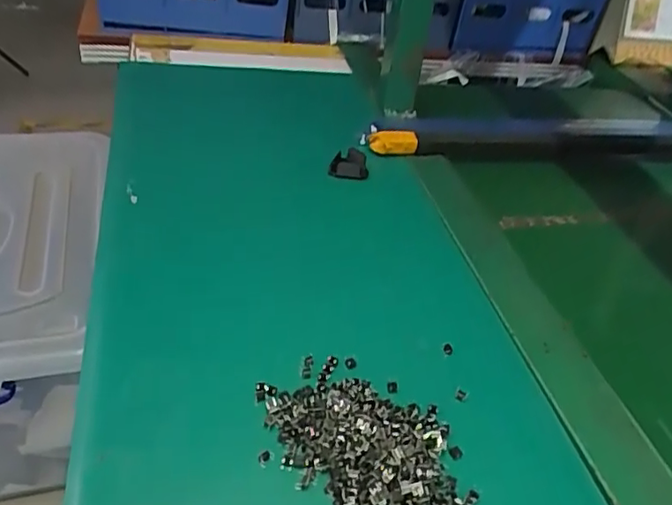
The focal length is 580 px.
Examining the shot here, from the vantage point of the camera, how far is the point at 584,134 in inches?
27.64

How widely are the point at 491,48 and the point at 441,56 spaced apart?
0.09m

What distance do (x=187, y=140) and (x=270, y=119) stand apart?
17.1 cm

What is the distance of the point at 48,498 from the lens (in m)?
1.04

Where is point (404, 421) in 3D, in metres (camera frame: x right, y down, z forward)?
(0.042, 0.103, 0.354)

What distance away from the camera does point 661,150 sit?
0.74 metres

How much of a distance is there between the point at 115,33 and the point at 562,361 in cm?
69.9

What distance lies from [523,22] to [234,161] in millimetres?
553

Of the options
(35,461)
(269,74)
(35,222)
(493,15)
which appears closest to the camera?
(269,74)

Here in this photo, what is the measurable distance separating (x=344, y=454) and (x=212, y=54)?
0.60 m

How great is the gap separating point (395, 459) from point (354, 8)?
729mm

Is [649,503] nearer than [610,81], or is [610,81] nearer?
[649,503]

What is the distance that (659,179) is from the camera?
30.01 inches

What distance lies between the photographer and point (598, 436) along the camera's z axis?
0.38 meters

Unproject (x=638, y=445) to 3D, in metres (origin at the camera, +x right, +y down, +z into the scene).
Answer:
(0.197, 0.125, 0.375)

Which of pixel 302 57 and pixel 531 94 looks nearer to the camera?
pixel 302 57

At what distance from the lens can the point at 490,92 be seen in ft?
3.14

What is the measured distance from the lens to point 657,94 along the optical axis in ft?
2.80

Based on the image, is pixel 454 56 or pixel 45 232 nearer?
pixel 454 56

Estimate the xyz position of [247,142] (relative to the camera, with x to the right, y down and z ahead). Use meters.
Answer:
(-0.155, -0.192, 1.012)

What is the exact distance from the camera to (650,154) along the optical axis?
73.8cm

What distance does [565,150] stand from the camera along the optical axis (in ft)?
2.31

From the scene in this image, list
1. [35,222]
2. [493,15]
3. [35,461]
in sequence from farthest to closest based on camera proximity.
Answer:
1. [35,222]
2. [35,461]
3. [493,15]
